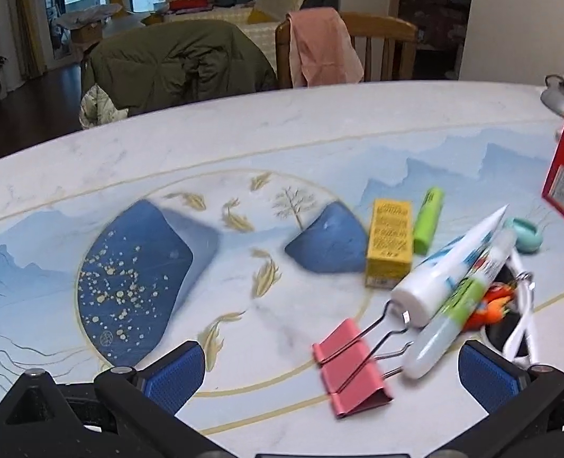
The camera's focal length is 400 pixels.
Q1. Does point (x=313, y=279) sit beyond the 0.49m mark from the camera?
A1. no

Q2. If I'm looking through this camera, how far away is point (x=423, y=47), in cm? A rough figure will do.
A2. about 308cm

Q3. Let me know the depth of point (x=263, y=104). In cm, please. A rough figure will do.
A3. about 55cm

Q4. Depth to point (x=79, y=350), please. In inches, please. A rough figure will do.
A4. about 10in

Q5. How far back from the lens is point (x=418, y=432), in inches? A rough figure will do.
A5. about 8in

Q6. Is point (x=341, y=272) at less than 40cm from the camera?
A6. yes

